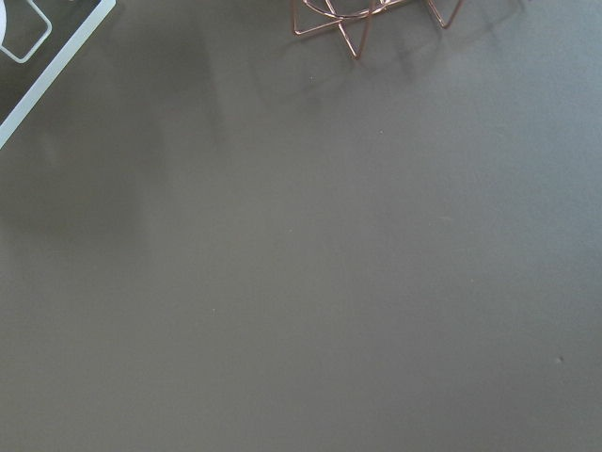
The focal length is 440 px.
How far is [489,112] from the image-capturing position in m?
0.385

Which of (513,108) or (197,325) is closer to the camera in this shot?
(197,325)

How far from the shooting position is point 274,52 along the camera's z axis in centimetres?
39.5

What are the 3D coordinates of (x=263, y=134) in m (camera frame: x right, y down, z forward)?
(-0.032, -0.081, 0.376)

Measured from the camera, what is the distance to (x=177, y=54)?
1.287 feet

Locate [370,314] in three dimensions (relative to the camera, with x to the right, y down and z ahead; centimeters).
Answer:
(5.4, 6.7, 34.1)

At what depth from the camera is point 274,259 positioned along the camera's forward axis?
0.350m

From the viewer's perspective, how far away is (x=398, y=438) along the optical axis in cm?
32.1

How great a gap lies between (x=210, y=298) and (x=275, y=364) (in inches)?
2.80

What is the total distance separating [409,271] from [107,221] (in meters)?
0.247

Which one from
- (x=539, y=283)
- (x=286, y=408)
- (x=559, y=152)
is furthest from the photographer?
(x=559, y=152)

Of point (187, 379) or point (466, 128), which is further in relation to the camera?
point (466, 128)

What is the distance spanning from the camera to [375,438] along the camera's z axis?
1.051 feet

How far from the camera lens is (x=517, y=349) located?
0.338 m

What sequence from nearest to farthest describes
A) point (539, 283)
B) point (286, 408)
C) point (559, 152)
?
point (286, 408), point (539, 283), point (559, 152)

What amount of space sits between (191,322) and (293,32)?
0.270 m

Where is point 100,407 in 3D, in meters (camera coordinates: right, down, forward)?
(-0.148, 0.131, 0.321)

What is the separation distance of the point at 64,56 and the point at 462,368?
421 millimetres

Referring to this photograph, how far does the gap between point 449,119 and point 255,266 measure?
0.691 ft

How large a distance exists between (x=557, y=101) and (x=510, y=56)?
58 millimetres

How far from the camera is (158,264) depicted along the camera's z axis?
34.7cm

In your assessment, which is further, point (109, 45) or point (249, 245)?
point (109, 45)

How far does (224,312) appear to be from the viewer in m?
0.339
